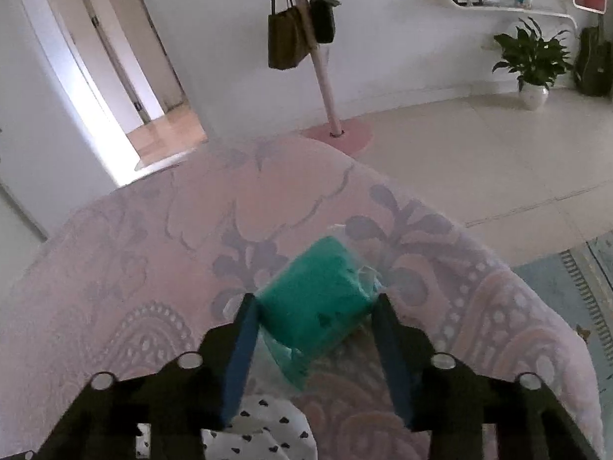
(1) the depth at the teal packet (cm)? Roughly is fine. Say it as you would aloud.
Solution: Eleven centimetres
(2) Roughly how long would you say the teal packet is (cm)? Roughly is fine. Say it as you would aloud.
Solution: Five centimetres
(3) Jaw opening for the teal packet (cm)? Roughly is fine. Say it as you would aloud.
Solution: Four centimetres
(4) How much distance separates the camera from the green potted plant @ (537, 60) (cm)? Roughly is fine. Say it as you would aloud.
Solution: One hundred nine centimetres
